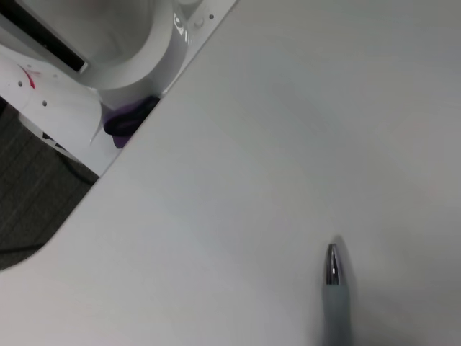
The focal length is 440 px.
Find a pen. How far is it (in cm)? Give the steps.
Position in the image: (333, 288)
Edges: (322, 294), (349, 294)
Apparent size = 349 − 322 = 27 px
Real size ≈ 1.1 cm
Distance = focal length × real size ÷ apparent size = 440 × 1.1 ÷ 27 = 17.9 cm
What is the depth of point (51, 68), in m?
0.697
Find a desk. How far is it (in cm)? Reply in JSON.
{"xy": [274, 129], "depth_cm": 19.6}
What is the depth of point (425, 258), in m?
0.184
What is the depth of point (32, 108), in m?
0.751
